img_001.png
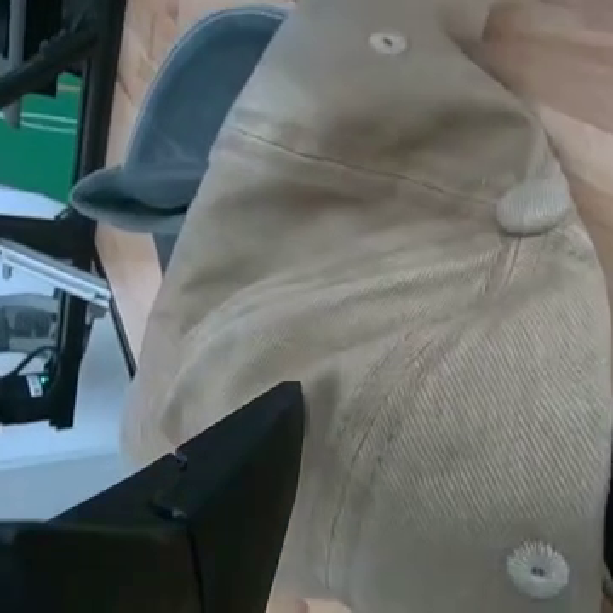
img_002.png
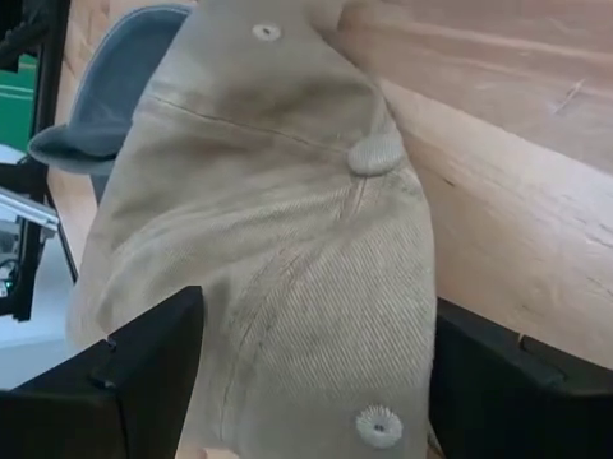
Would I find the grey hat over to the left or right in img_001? left
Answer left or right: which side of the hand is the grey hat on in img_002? left
